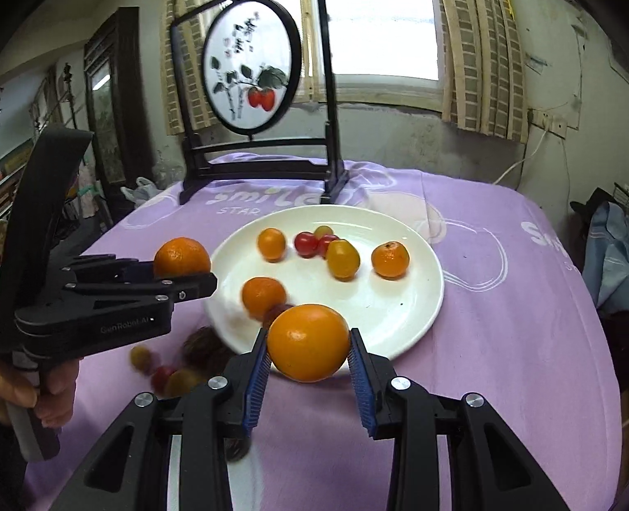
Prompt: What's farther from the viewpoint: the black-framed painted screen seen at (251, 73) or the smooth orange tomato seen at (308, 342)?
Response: black-framed painted screen

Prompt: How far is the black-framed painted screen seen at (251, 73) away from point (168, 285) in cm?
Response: 42.0

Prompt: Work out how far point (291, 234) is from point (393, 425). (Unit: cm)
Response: 30.3

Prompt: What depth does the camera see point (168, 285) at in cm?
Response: 12.7

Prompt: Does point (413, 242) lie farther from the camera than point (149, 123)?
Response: No.

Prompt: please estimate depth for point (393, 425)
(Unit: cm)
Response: 6.1

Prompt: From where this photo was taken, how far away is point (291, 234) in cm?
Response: 34.8

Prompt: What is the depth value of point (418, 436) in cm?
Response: 5.1

